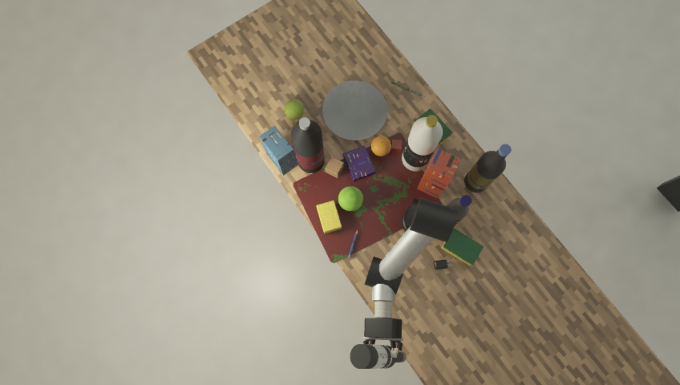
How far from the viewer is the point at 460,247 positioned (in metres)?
1.522

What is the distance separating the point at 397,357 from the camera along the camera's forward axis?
53.51 inches

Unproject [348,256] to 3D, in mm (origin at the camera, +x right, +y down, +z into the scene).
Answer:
(26, 198, 1539)

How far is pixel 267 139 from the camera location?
148.9 centimetres

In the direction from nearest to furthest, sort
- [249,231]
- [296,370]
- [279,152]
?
[279,152]
[296,370]
[249,231]

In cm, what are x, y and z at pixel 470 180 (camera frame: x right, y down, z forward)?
(40.7, -3.6, 155.0)

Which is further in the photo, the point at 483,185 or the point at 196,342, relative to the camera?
the point at 196,342

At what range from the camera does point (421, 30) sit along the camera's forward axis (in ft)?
8.473

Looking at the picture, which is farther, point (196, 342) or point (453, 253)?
point (196, 342)

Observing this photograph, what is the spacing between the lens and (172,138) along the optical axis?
242.5 centimetres

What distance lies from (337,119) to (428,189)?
0.386m

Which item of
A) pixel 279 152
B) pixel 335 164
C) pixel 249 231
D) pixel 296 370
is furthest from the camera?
pixel 249 231

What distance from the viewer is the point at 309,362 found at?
7.055ft

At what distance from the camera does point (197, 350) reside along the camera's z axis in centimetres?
216.4

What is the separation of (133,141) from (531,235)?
73.35 inches

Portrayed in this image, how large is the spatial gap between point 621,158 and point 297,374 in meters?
1.829

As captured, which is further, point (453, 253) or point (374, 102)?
point (374, 102)

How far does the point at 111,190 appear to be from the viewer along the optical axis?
235.6cm

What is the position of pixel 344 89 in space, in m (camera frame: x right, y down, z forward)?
(0.015, -0.350, 1.684)

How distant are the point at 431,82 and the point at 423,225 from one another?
150.5 cm

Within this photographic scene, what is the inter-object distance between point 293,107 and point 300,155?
8.89 inches

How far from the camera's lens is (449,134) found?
161.9cm

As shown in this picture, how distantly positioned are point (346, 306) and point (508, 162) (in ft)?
3.396
